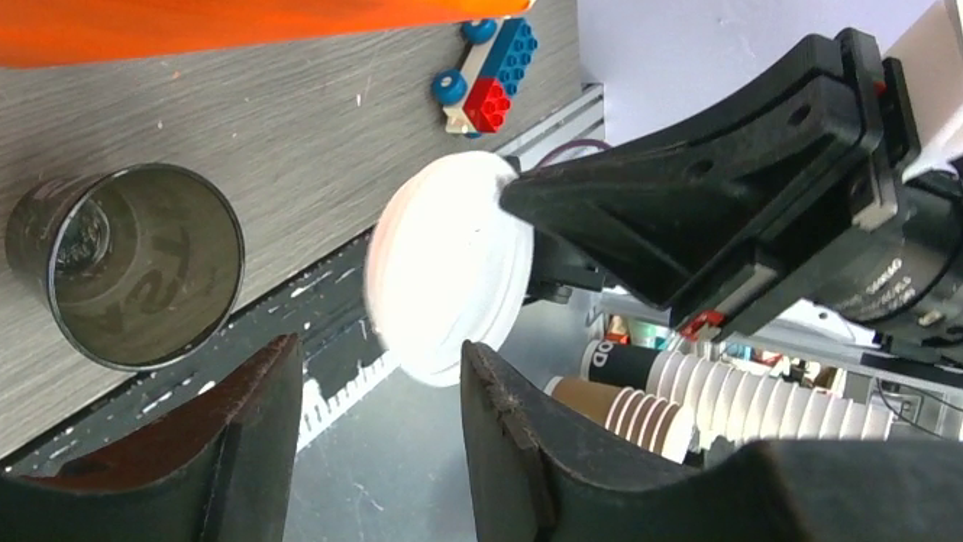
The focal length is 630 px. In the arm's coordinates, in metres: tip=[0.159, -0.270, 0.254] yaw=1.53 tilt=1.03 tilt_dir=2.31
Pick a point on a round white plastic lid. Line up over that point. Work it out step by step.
Round white plastic lid: at (451, 248)
Where the gripper would land: (15, 237)
Gap right in the image ≈ 0.086 m
Gap up in the image ≈ 0.006 m
Image right, in the arm's axes = (cos(yaw), sin(yaw)) = (cos(1.53), sin(1.53)) = (0.041, 0.999)
Image up, in the arm's axes = (-sin(yaw), cos(yaw)) = (-0.999, 0.041)
Move = gap right × image right + gap up × image up = 0.086 × (0.041, 0.999) + 0.006 × (-0.999, 0.041) = (-0.002, 0.086) m
Goal = tip + move = (0.159, -0.270) + (-0.002, 0.086) = (0.157, -0.184) m
Distance to move = √((-0.002)² + 0.086²) = 0.086 m
Lined up already (within 0.02 m)? 0.086 ≥ 0.02, so no
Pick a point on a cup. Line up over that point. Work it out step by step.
Cup: at (122, 238)
Where the gripper would land: (15, 237)
Gap right in the image ≈ 0.053 m
Gap up in the image ≈ -0.008 m
Image right, in the arm's axes = (cos(yaw), sin(yaw)) = (cos(1.53), sin(1.53)) = (0.041, 0.999)
Image up, in the arm's axes = (-sin(yaw), cos(yaw)) = (-0.999, 0.041)
Move = gap right × image right + gap up × image up = 0.053 × (0.041, 0.999) + (-0.008) × (-0.999, 0.041) = (0.010, 0.053) m
Goal = tip + move = (0.159, -0.270) + (0.010, 0.053) = (0.169, -0.217) m
Distance to move = √(0.010² + 0.053²) = 0.054 m
Lined up already (within 0.02 m)? 0.054 ≥ 0.02, so no
